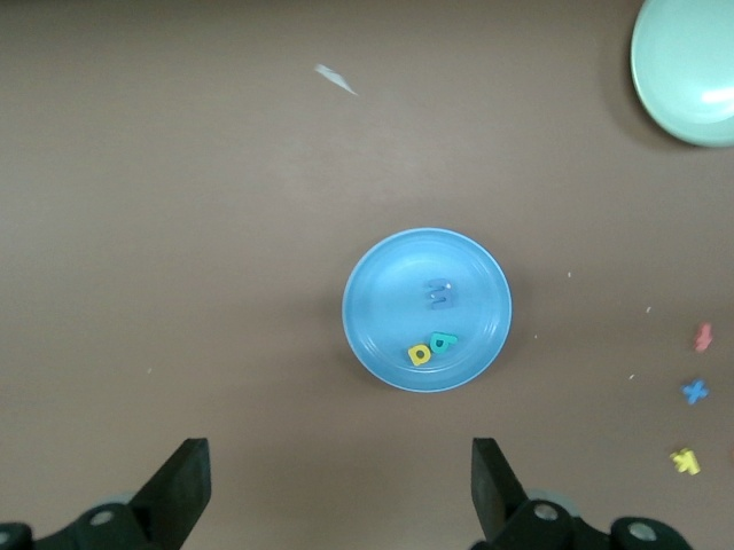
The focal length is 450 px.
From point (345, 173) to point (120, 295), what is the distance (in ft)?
1.05

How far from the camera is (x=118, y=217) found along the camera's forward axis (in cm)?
53.8

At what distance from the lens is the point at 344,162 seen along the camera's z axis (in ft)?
1.72

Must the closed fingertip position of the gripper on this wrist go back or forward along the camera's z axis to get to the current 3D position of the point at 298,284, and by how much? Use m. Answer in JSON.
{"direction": "forward", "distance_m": 0.381}

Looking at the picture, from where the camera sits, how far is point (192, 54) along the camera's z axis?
20.05 inches

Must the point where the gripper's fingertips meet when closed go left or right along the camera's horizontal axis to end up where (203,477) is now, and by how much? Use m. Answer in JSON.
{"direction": "left", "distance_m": 0.045}

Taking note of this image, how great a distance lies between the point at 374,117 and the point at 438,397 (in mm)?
349

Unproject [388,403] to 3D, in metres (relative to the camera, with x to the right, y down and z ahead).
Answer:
(0.022, 0.157, 0.564)

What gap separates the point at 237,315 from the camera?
1.812 ft

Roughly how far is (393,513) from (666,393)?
381 millimetres

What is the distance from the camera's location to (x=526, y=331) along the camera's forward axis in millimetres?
547

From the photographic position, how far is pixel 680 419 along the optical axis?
1.828 feet

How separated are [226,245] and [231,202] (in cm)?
5.3

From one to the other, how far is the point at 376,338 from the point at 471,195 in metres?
0.20

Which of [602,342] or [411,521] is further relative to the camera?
[411,521]

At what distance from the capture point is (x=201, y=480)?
0.14 metres

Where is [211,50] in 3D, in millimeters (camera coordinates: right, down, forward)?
(-183, -264, 508)

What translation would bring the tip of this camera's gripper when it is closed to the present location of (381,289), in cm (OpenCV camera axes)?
(2.3, -5.1, 37.1)

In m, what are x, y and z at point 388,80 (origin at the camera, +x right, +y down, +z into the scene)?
(0.020, -0.229, 0.508)

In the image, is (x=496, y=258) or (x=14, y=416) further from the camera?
(x=14, y=416)

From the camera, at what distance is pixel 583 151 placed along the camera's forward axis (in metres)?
0.51

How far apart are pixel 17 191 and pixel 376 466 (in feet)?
1.84

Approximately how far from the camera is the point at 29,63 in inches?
20.28

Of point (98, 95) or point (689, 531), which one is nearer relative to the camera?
point (98, 95)

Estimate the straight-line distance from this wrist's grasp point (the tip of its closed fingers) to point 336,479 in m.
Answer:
0.46
